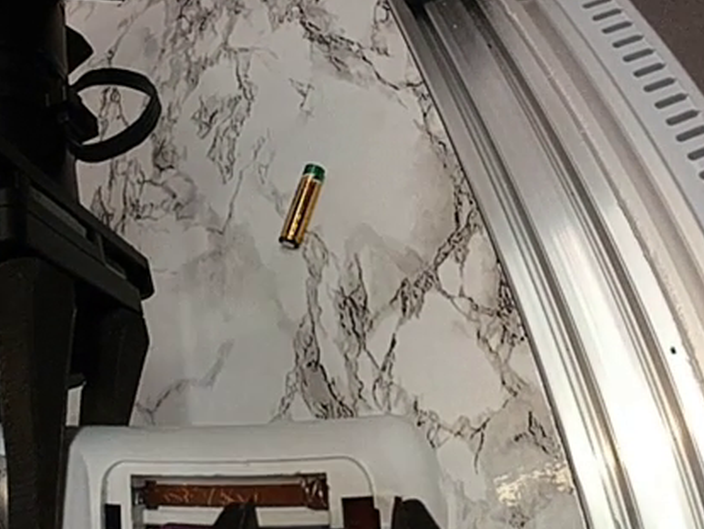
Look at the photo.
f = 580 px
<question>In a swap of the gold battery located at (301,204) and the white remote control, is the gold battery located at (301,204)'s trip across the image toward the right or left?
a. left
b. right</question>
<answer>a</answer>
<question>Consider two claims. First: the gold battery located at (301,204) is farther from the lens than the white remote control. Second: the white remote control is farther from the lens than the gold battery located at (301,204). Which one is wrong, the second claim or the first claim?
a. the second claim
b. the first claim</question>
<answer>a</answer>
<question>With y pointing up, when moving the mouse from the white remote control to the gold battery located at (301,204), is the vertical offset negative or positive?
a. negative
b. positive</question>
<answer>b</answer>
<question>After a horizontal mirror of the image, is the white remote control found to the left or right of the gold battery located at (301,204)?
a. left
b. right</question>
<answer>b</answer>
<question>Suppose the white remote control and the gold battery located at (301,204) were aligned directly in front of the lens, one behind the other. Which would hide the other, the white remote control or the gold battery located at (301,204)?
a. the white remote control
b. the gold battery</question>
<answer>a</answer>
